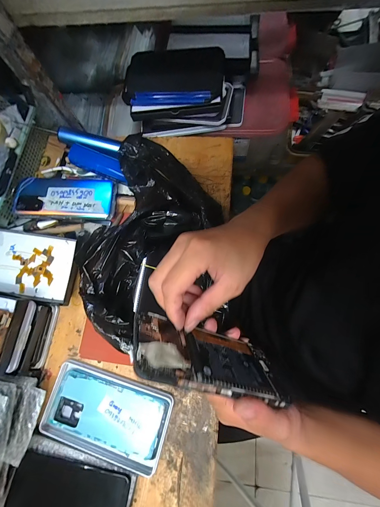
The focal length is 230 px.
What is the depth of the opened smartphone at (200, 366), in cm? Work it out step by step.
Edges: (133, 366), (285, 401)
True span across the view: about 14.8 cm
Span in the image = sqrt((285 - 133)^2 + (401 - 366)^2) = 156 px
Depth = focal length * true span / span in the image = 230 * 14.8 / 156 = 21.8 cm
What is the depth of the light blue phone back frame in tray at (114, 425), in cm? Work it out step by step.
Edges: (49, 396), (164, 438)
True span across the view: about 18.3 cm
Span in the image = sqrt((164 - 49)^2 + (438 - 396)^2) = 122 px
Depth = focal length * true span / span in the image = 230 * 18.3 / 122 = 34.5 cm
